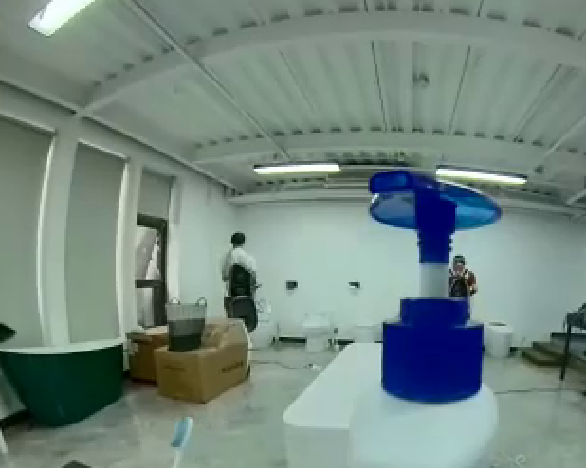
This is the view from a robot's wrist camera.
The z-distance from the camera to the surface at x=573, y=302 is 3.081 meters.
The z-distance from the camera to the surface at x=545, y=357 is 2.623 meters.
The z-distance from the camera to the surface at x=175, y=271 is 4.304 meters.
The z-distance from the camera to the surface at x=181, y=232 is 4.459 meters.
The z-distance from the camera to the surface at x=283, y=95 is 3.050 meters.
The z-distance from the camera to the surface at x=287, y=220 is 5.258 meters.
